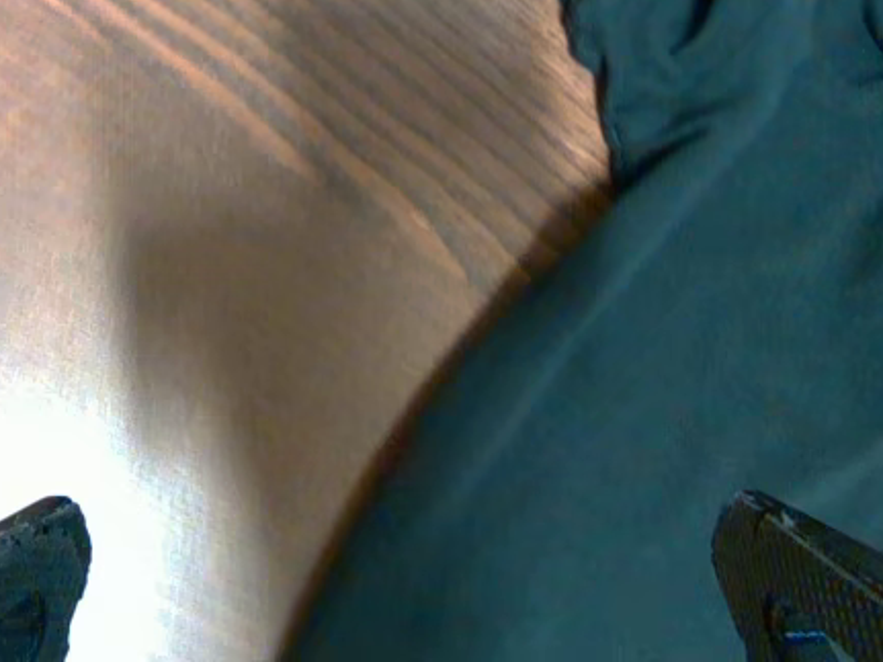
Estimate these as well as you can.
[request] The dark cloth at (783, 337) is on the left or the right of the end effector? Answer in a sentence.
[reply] Relative to the end effector, the dark cloth at (783, 337) falls on the right.
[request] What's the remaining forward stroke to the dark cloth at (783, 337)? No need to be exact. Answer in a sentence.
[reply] The approach depth from the fingertips to the dark cloth at (783, 337) is about 18 centimetres.
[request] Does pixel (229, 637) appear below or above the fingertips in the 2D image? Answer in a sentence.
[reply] Pixel (229, 637) appears below the fingertips in the 2D image.
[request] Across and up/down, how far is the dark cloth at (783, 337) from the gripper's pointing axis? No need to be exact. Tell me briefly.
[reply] Go 16 centimetres right and 7 centimetres down.
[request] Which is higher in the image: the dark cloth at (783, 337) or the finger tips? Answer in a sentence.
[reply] The dark cloth at (783, 337) is higher in the image.
